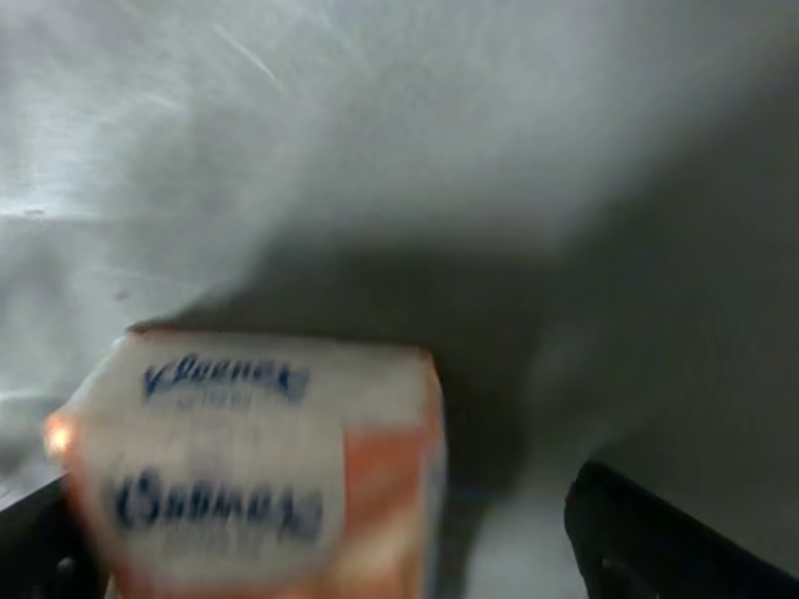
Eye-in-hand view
The lateral shift required before the jaws line up with the packet is one centimetre left.
